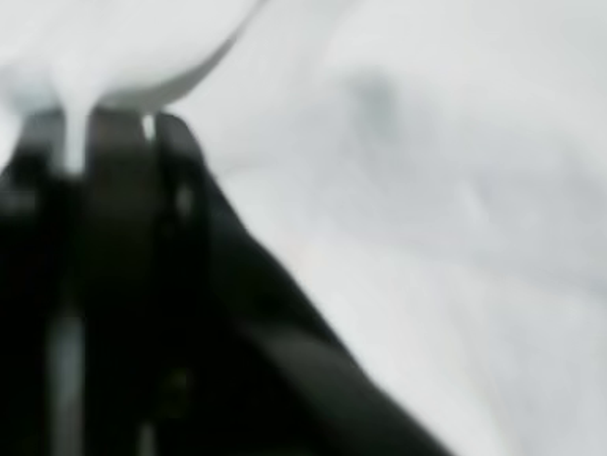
distance from camera to the surface at 552,78? Reply in plain English.

Looks like 14.2cm.

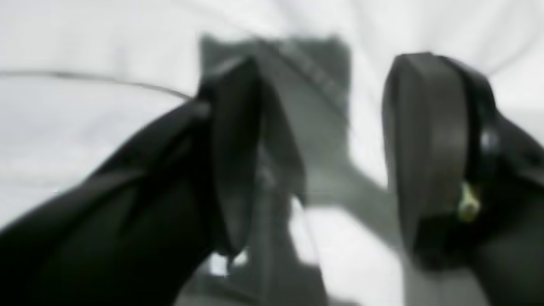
distance from camera to the surface at 52,235? Reply in plain English.

Looks like 6.6cm.

